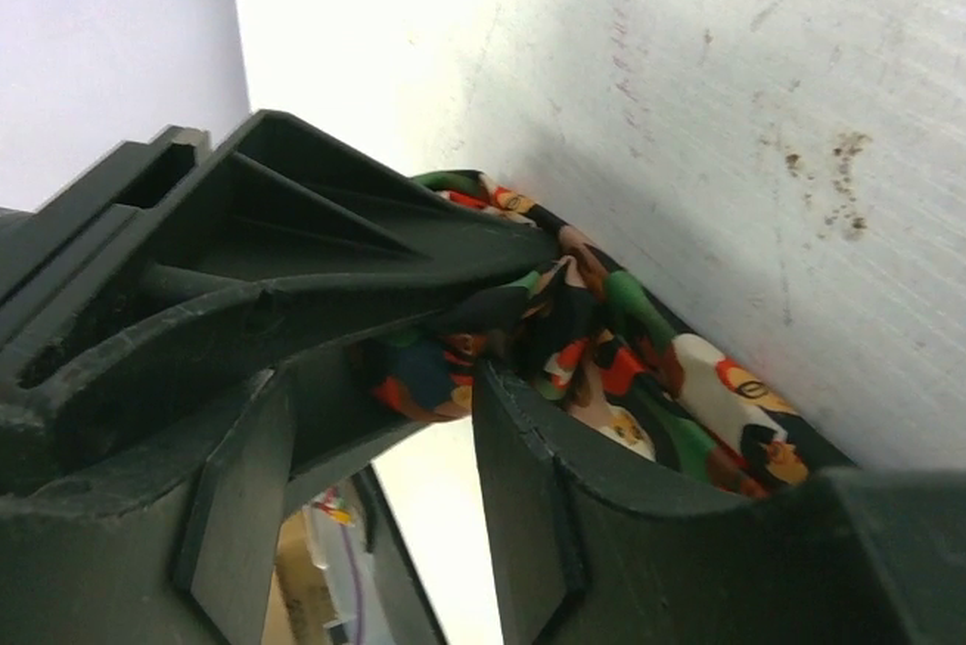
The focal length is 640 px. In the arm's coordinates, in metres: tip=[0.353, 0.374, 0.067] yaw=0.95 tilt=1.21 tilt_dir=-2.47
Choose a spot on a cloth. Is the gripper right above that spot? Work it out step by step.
Cloth: at (603, 366)
Where the gripper would land: (409, 361)
Gap right in the picture ~ 0.023 m
Gap up in the picture ~ 0.007 m
Picture right, in the arm's axes = (cos(yaw), sin(yaw)) = (cos(0.95), sin(0.95)) = (0.582, 0.813)
Picture up, in the arm's axes = (-sin(yaw), cos(yaw)) = (-0.813, 0.582)
Move = gap right * picture right + gap up * picture up = 0.023 * (0.582, 0.813) + 0.007 * (-0.813, 0.582) = (0.008, 0.023) m
Target = tip + move = (0.353, 0.374) + (0.008, 0.023) = (0.361, 0.397) m
Distance to move = sqrt(0.008**2 + 0.023**2) = 0.024 m
Lined up (within 0.02 m)? 0.024 >= 0.02, so no
